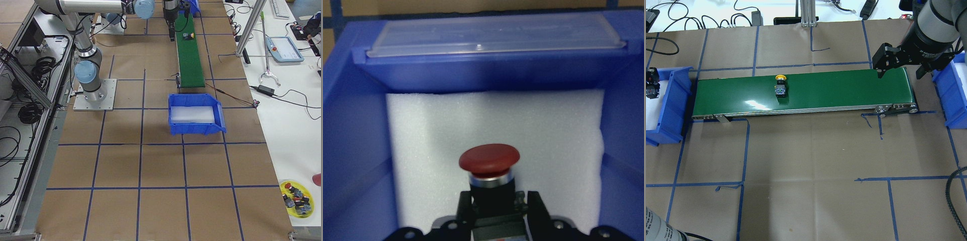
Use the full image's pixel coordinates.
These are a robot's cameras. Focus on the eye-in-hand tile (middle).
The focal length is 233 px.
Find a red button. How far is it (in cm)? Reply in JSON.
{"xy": [489, 160], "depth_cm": 14.8}
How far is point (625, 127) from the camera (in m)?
0.16
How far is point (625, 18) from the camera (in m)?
0.15
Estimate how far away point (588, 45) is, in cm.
14.2
